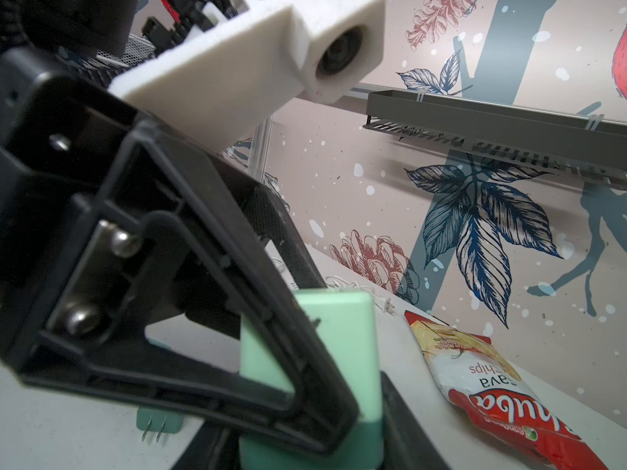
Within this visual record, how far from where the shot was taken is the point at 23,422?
0.248m

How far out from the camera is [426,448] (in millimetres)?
63

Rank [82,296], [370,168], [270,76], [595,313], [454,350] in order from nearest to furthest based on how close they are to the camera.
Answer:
[82,296], [270,76], [454,350], [595,313], [370,168]

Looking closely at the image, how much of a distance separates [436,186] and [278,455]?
640 mm

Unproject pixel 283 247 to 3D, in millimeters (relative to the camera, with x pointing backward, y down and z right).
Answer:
(-117, 5, -13)

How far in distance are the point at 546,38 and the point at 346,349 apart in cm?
68.3

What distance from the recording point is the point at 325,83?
0.332ft

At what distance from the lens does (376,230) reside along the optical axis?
71.1 centimetres

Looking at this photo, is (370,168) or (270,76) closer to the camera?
(270,76)

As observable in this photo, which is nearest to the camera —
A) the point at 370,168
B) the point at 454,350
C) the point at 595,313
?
the point at 454,350

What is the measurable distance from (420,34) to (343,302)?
0.720 meters

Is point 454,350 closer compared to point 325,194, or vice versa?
point 454,350

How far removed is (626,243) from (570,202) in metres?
0.097

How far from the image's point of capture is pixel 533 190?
52.1cm

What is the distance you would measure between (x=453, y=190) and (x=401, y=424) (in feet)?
2.032

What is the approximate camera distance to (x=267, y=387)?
2.67 inches

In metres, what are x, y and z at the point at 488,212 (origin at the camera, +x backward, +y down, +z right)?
(-0.566, -0.045, 0.366)

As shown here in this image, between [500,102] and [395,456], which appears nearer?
[395,456]

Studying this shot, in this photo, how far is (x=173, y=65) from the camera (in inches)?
2.99

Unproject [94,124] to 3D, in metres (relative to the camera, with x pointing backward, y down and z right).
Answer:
(-0.065, -0.025, -0.054)

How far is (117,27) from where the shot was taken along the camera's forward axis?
0.112m

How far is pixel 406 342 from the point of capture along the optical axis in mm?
507

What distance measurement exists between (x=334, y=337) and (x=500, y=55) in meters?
0.676
